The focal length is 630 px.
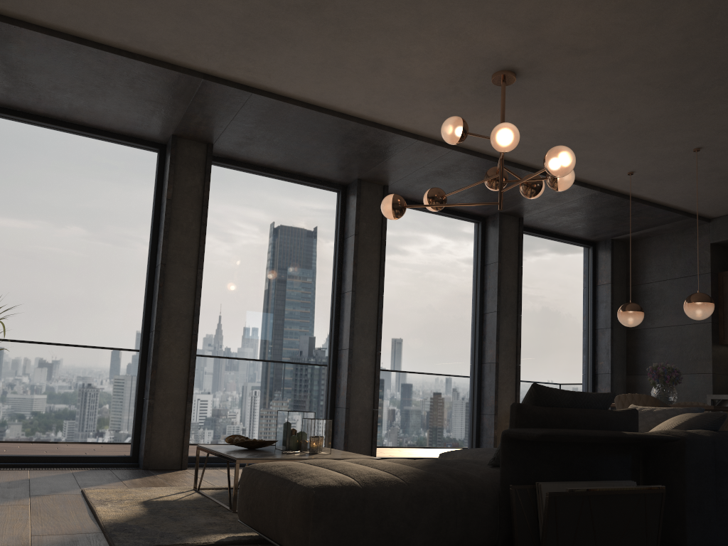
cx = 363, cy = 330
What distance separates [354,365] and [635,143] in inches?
131

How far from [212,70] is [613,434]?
3.79 m

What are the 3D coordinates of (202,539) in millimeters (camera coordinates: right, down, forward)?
(-713, 928, 2782)

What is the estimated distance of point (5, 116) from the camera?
5.36 meters

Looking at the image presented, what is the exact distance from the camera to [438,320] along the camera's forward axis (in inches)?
288

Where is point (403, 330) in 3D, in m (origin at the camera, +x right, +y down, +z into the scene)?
(0.44, 0.00, 7.08)

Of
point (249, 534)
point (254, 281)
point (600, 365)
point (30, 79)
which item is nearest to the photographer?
point (249, 534)

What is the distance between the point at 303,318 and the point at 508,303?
2.56 meters

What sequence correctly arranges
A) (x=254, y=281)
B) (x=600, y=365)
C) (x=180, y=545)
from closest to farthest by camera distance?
(x=180, y=545) < (x=254, y=281) < (x=600, y=365)

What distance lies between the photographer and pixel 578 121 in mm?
5202

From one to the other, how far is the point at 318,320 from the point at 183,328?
58.6 inches

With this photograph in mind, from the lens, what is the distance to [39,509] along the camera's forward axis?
3.39 m

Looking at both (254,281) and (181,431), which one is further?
(254,281)

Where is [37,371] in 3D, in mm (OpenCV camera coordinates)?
(-2770, 347, 5324)

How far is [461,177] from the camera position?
21.1 ft

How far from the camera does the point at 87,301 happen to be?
555 cm

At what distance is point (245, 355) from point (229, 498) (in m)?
2.78

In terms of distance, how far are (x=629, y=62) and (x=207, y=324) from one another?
415cm

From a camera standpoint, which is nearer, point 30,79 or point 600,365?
point 30,79

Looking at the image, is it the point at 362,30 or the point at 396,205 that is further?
the point at 396,205

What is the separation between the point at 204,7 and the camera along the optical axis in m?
3.92

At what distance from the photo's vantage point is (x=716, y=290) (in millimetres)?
7462

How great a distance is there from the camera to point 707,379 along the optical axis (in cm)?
734
